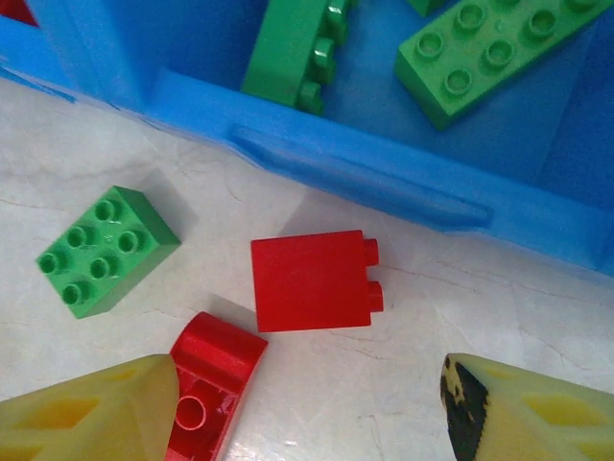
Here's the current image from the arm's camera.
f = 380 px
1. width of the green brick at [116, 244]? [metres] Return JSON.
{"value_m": 0.035}
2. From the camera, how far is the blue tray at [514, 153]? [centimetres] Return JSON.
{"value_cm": 14.4}
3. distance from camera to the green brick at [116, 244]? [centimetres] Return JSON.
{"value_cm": 14.7}
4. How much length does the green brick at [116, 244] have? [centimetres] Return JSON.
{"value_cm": 5.0}
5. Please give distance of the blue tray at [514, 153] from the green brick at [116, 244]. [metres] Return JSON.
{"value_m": 0.158}
